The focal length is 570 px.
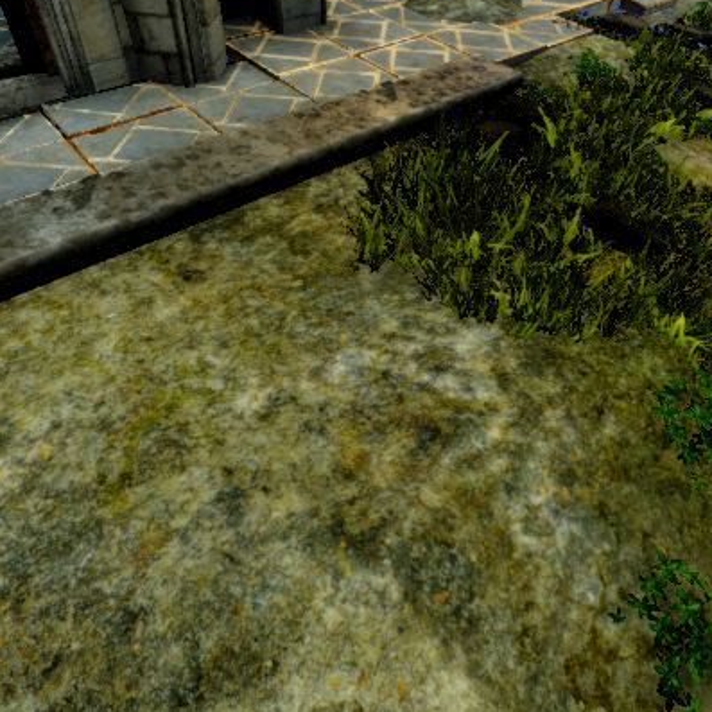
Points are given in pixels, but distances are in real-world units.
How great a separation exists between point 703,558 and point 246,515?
6.65ft

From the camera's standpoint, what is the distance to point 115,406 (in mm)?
3164

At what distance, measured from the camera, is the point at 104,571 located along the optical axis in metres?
2.56

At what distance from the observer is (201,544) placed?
2543mm

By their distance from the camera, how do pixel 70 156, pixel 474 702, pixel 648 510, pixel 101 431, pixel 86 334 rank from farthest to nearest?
pixel 70 156, pixel 86 334, pixel 101 431, pixel 648 510, pixel 474 702

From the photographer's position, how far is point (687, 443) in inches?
112

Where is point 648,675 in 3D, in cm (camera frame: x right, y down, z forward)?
(115, 123, 233)

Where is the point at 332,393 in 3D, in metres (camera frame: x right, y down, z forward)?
(-0.11, 0.18, 3.04)

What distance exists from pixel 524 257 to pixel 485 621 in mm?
2061

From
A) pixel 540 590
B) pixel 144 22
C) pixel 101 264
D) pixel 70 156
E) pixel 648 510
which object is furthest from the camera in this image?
pixel 144 22

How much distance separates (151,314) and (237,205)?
1.36 metres

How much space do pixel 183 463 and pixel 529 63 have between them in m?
6.24

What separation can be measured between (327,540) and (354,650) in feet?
1.32

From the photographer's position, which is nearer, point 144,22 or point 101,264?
point 101,264

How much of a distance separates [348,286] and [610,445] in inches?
73.4

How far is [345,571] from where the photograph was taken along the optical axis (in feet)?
7.68

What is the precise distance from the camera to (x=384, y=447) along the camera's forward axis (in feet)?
9.05

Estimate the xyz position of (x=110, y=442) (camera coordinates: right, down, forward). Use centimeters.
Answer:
(-119, 40, 298)

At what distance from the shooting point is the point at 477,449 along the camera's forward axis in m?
2.69

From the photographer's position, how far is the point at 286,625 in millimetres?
2271

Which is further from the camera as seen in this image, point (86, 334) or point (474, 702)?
point (86, 334)

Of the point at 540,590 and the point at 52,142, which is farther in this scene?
the point at 52,142

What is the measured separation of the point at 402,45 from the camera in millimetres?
6488
